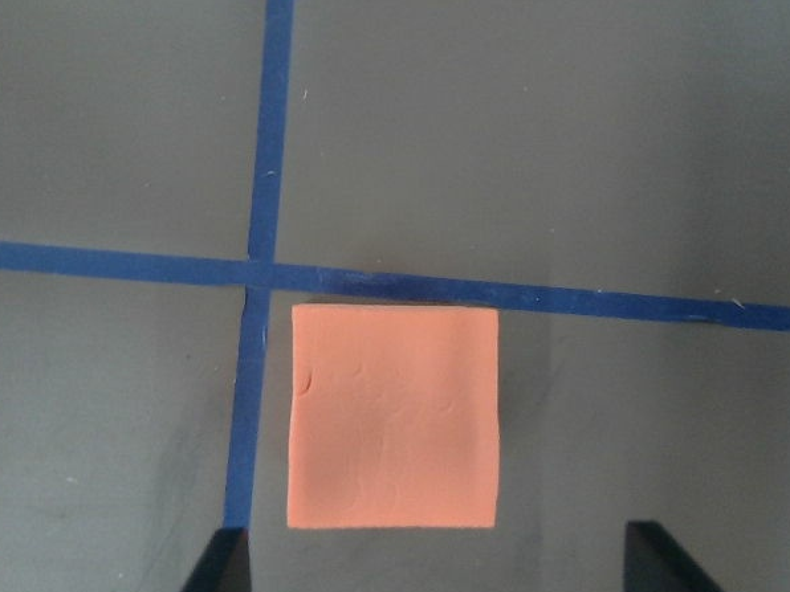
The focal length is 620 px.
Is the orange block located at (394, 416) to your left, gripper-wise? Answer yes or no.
yes

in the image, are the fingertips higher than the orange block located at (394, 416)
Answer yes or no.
no

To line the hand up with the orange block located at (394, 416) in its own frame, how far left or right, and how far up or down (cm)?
1.0 to the left, then 3.0 up

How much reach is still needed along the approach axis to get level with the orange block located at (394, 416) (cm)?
1.1

